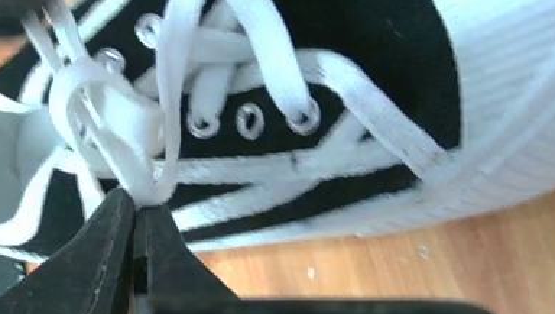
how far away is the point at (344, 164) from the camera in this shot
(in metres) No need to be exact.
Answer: 0.14 m
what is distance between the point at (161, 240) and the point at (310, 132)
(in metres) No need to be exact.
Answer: 0.05 m
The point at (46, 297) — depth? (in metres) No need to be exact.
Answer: 0.08 m
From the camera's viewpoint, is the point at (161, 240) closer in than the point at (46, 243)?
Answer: yes
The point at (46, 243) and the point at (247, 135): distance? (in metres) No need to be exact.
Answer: 0.08 m
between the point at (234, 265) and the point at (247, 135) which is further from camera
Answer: the point at (234, 265)
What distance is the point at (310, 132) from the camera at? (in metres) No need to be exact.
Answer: 0.14 m
